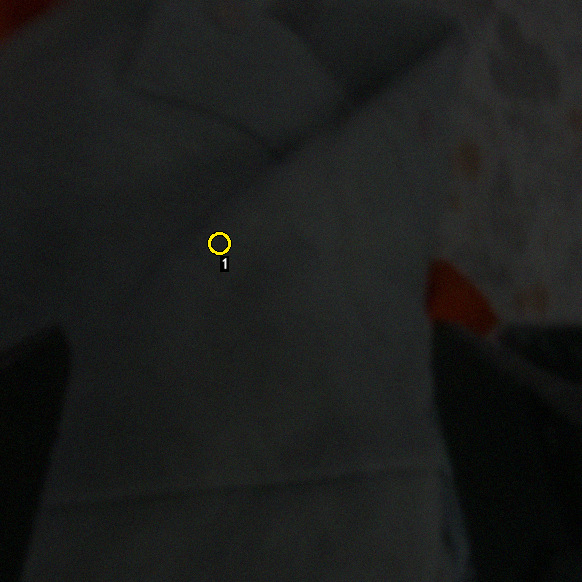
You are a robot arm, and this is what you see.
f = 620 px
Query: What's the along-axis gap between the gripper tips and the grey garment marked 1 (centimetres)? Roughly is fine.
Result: 5cm
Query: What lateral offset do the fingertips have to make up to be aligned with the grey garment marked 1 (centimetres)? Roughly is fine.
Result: Left by 1cm
